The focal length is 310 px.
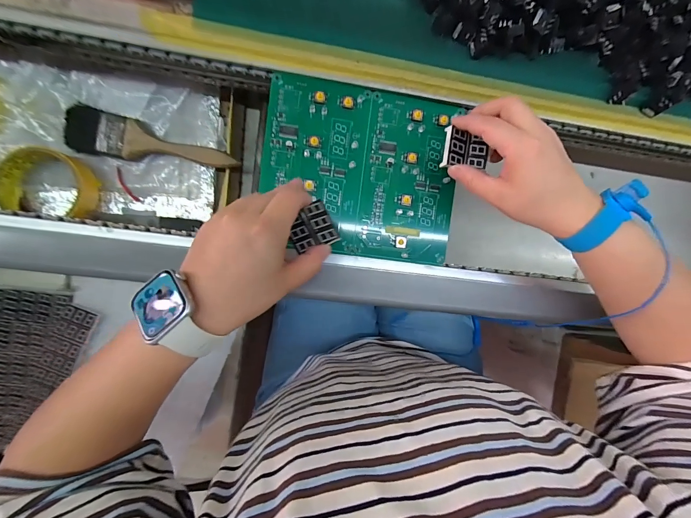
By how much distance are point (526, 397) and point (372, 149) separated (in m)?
0.28

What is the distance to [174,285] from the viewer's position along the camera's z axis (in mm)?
194

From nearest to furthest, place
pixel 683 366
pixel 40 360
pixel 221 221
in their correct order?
pixel 221 221, pixel 683 366, pixel 40 360

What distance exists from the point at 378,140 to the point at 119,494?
361 mm

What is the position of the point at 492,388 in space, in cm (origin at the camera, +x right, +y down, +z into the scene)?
(13.5, 11.9, 28.4)

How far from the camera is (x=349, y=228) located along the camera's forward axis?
320 mm

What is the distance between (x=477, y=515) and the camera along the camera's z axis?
183 millimetres

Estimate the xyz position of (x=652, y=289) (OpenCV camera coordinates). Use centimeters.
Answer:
(24.9, 2.4, 25.1)

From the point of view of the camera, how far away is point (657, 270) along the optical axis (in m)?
0.25

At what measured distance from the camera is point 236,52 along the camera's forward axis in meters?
0.29

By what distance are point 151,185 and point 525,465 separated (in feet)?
1.49

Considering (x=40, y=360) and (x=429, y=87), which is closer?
(x=429, y=87)

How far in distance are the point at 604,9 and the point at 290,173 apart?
343 mm

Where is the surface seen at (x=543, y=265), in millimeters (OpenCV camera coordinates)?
(289, 9, 451)

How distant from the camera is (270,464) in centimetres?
22.2

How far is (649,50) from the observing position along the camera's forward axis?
0.32 m

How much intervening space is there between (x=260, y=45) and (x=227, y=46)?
0.03m

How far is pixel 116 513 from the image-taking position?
0.673 ft

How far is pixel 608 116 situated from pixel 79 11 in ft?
1.75

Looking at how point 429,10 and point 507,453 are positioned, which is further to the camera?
point 429,10

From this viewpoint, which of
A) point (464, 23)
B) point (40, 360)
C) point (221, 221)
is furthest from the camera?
point (40, 360)

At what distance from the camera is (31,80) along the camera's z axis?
354 mm

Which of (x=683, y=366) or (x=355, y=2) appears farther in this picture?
(x=355, y=2)
